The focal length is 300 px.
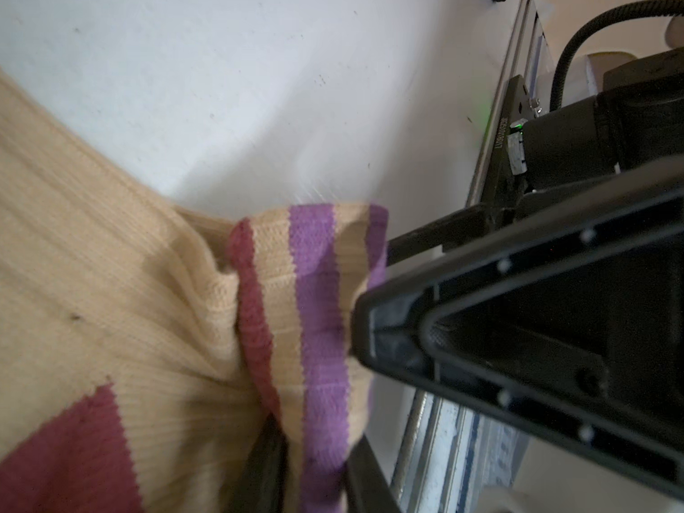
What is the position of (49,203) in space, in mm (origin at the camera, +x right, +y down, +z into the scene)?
(-70, -12, 65)

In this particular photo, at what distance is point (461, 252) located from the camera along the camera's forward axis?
6.9cm

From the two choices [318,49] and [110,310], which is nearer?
[110,310]

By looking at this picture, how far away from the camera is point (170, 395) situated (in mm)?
84

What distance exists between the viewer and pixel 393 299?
6.7 cm

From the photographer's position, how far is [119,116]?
7.9 cm

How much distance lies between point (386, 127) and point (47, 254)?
0.156m

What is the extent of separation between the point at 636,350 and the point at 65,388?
0.420 ft

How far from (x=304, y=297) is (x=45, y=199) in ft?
0.216

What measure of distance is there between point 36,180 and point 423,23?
0.240 metres

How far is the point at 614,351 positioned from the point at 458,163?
18.6cm

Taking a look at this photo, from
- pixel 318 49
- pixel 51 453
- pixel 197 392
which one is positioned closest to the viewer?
pixel 51 453

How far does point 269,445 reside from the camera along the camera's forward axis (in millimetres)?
75

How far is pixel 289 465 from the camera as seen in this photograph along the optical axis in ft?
0.247

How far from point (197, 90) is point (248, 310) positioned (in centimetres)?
7.0

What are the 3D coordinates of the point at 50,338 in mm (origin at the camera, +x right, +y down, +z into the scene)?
(-68, 18, 64)

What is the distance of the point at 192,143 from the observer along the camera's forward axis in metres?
0.092

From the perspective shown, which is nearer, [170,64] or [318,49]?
[170,64]

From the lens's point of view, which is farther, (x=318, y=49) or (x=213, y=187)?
(x=318, y=49)

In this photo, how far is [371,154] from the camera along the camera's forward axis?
0.523ft

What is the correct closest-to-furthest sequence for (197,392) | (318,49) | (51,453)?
1. (51,453)
2. (197,392)
3. (318,49)

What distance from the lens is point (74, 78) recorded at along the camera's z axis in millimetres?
73

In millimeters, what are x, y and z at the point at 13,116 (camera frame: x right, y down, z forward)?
(-76, -30, 63)
